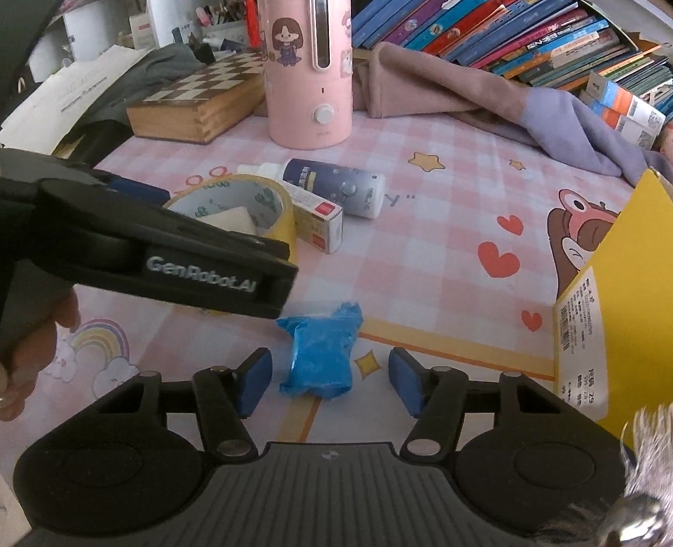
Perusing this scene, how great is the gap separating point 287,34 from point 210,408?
0.866 ft

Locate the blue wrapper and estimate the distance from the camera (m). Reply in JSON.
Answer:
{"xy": [320, 357], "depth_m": 0.145}

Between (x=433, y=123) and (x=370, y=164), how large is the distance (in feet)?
0.429

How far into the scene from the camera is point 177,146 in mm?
316

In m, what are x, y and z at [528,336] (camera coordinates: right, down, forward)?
(0.119, 0.038, 0.172)

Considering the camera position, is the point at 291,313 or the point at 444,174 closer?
the point at 291,313

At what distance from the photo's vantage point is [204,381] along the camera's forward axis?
0.084 m

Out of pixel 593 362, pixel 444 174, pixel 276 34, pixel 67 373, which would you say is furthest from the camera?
pixel 444 174

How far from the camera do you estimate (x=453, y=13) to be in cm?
34.0

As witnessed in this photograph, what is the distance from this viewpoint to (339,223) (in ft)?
0.658

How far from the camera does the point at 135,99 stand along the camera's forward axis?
0.347 m

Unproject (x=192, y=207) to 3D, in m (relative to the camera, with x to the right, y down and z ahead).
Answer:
(-0.095, -0.044, 0.195)

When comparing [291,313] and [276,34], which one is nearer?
[291,313]

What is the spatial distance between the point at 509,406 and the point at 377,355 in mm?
105

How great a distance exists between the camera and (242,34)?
1.727 ft

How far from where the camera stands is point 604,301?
0.402ft

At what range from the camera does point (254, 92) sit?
0.340 meters

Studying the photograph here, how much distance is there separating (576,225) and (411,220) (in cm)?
17.0
